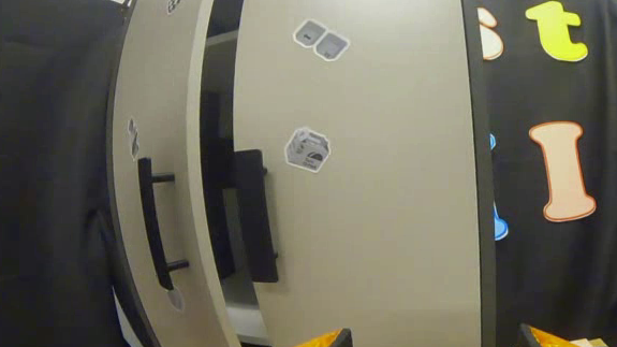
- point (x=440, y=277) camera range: 31.6 centimeters
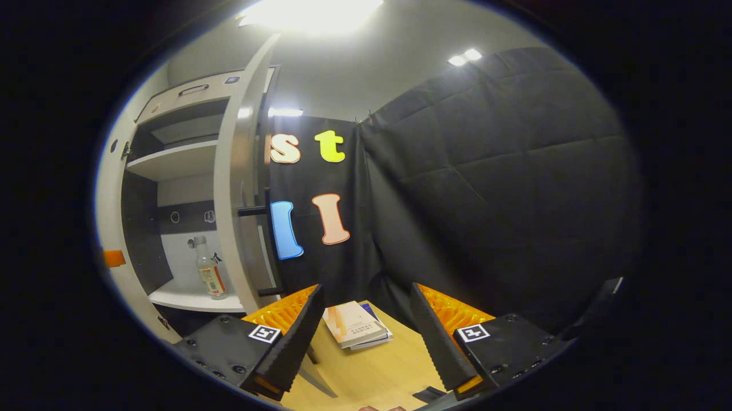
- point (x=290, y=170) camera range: 92.6 centimeters
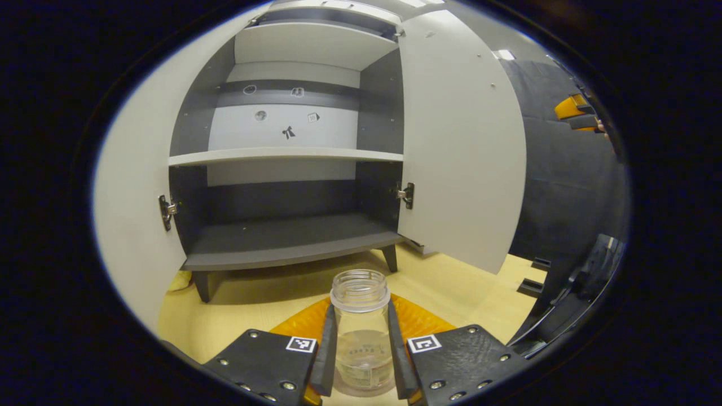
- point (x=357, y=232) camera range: 44.5 centimeters
